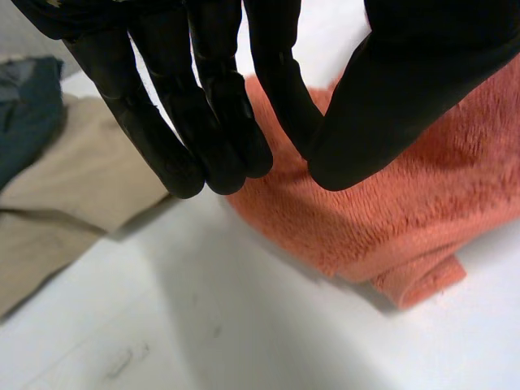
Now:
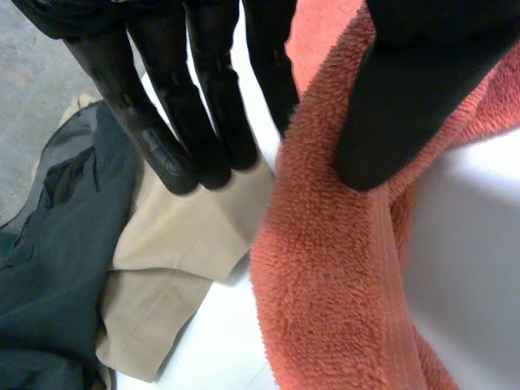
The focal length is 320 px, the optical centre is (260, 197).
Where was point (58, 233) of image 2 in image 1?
out of view
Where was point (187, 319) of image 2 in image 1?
[61, 266]
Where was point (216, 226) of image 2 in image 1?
[122, 187]
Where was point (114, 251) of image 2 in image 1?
[3, 189]
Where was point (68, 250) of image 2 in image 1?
out of view
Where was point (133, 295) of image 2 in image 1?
[7, 237]
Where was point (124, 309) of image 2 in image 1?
out of view
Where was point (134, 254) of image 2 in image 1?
[26, 196]
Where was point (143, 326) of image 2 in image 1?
[8, 267]
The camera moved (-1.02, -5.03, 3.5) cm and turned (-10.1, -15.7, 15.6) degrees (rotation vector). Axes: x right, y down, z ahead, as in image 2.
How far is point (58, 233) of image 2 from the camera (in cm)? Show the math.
Same point in image 1: out of view, so can't triangulate
Depth ≈ 29.7 cm
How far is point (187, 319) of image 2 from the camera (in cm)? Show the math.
Same point in image 1: (61, 266)
Lens distortion: small
Without the rotation = (61, 266) rotated by (10.1, 15.7, -15.6) degrees = (185, 237)
Parallax in y = 237 - 319 = -82 px
Pixels from centre = 237 - 197 = 40 px
Depth = (focal length * move down - pixels from centre * move ahead) / parallax = (320 * (-5.03) - 40 * 3.5) / (-82) = (-1609.6 - 140) / (-82) = -1749.6 / (-82) = 21.3 cm
